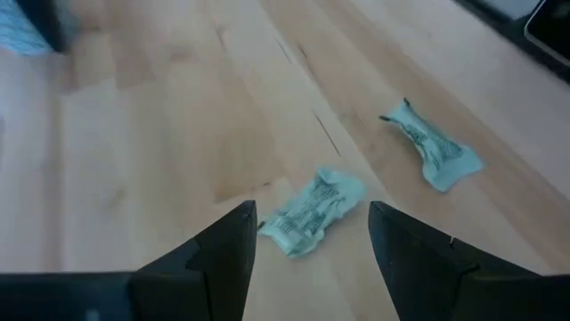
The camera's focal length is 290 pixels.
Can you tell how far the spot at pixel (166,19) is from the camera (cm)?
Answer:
25.9 cm
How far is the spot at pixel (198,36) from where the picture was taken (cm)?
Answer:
24.2 cm
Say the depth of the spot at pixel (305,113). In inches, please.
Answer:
7.4 in
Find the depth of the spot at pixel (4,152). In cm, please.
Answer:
19.7 cm
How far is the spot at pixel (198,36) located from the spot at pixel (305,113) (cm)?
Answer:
12.6 cm
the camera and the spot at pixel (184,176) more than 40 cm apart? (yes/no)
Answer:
no
